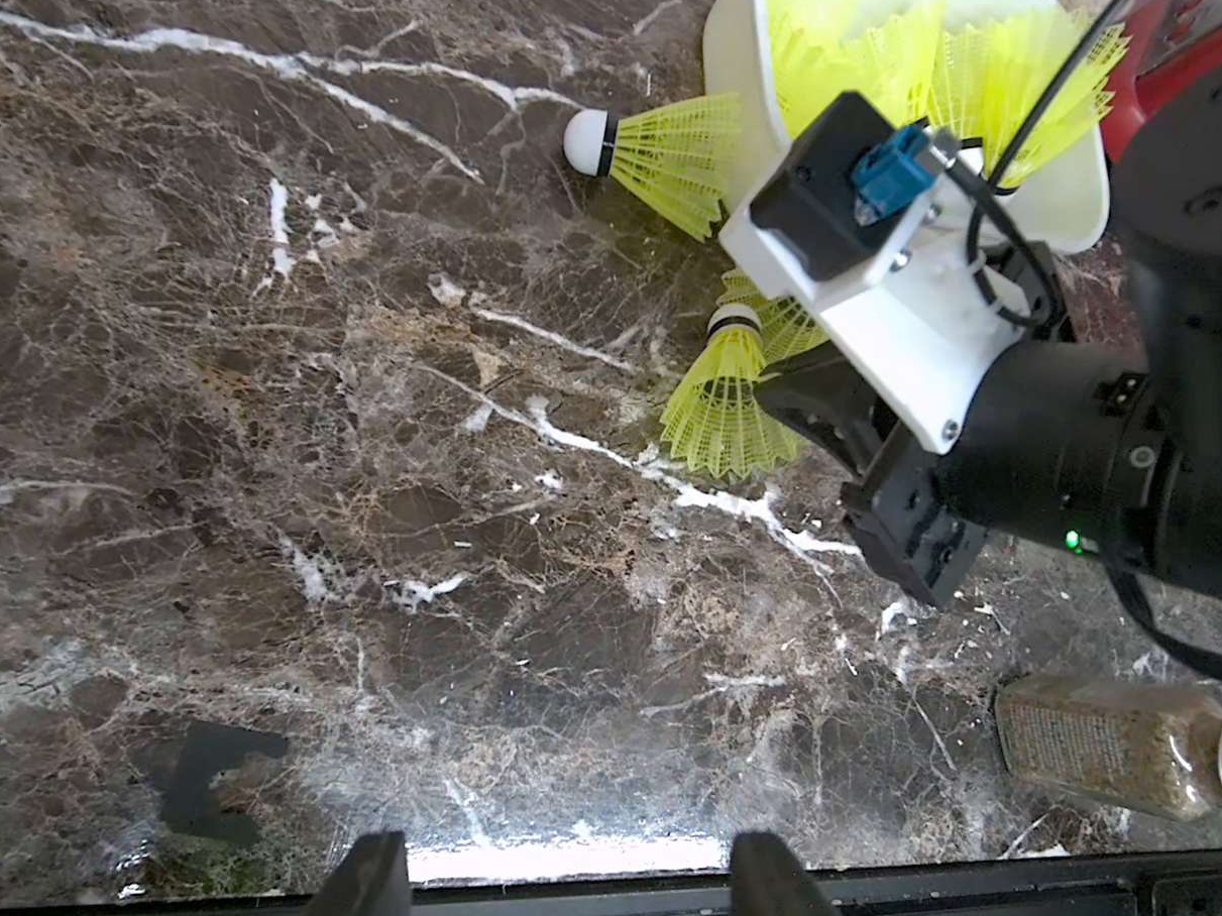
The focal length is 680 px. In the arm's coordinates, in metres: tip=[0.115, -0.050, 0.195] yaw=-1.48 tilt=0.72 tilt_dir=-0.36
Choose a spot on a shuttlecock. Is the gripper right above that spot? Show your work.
Shuttlecock: pixel (665, 149)
Going straight down, the gripper lands at: (394, 695)
Gap right in the image ≈ 0.109 m
Gap up in the image ≈ 0.227 m
Image right, in the arm's axes = (cos(yaw), sin(yaw)) = (cos(-1.48), sin(-1.48)) = (0.091, -0.996)
Image up, in the arm's axes = (-sin(yaw), cos(yaw)) = (0.996, 0.091)
Move = gap right · image right + gap up · image up = 0.109 · (0.091, -0.996) + 0.227 · (0.996, 0.091) = (0.236, -0.088) m
Target = tip + move = (0.115, -0.050) + (0.236, -0.088) = (0.351, -0.138) m
Length of the move = √(0.236² + (-0.088)²) = 0.252 m
Lined up (within 0.02 m)? 0.252 ≥ 0.02, so no
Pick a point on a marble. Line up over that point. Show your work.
Marble: pixel (146, 356)
Going straight down, the gripper lands at: (394, 695)
Gap right in the image ≈ -0.096 m
Gap up in the image ≈ 0.121 m
Image right, in the arm's axes = (cos(yaw), sin(yaw)) = (cos(-1.48), sin(-1.48)) = (0.091, -0.996)
Image up, in the arm's axes = (-sin(yaw), cos(yaw)) = (0.996, 0.091)
Move = gap right · image right + gap up · image up = -0.096 · (0.091, -0.996) + 0.121 · (0.996, 0.091) = (0.112, 0.107) m
Target = tip + move = (0.115, -0.050) + (0.112, 0.107) = (0.227, 0.057) m
Length of the move = √(0.112² + 0.107²) = 0.155 m
Lined up already (within 0.02 m)? 0.155 ≥ 0.02, so no
